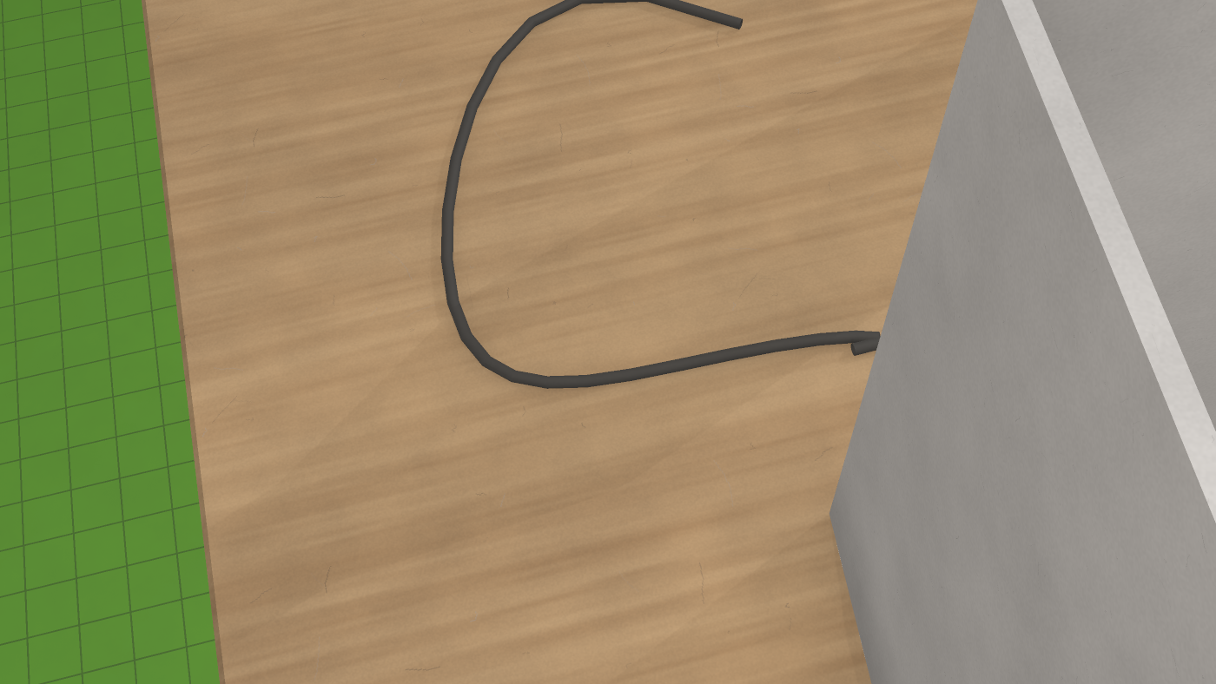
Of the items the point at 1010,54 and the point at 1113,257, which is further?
the point at 1010,54

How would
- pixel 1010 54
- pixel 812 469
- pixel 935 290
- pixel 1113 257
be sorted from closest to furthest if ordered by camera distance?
pixel 1113 257
pixel 1010 54
pixel 935 290
pixel 812 469

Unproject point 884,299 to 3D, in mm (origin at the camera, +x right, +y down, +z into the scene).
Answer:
(92, -14, 446)

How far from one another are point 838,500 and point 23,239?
1.12 meters

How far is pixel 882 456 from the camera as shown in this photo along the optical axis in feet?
1.09

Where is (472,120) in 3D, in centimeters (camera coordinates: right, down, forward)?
(-4.9, -8.0, 48.6)

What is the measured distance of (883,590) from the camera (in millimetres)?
350

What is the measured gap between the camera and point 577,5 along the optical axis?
0.52 meters

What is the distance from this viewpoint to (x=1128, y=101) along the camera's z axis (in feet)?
0.81

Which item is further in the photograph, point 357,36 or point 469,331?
point 357,36

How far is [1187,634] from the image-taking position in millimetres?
179

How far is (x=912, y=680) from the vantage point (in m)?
0.33

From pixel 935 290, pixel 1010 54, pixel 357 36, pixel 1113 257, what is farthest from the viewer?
pixel 357 36

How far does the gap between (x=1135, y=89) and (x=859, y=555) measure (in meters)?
0.17

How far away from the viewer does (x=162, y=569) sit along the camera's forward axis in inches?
44.36

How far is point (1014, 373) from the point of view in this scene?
0.23m

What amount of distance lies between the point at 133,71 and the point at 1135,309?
1388mm

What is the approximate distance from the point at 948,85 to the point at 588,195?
141mm

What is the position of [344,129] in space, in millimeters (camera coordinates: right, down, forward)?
(-96, -77, 489)

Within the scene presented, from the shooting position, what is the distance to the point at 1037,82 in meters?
0.20

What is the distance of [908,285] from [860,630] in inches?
5.33

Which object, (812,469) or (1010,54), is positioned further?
(812,469)

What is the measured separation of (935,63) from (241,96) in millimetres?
258
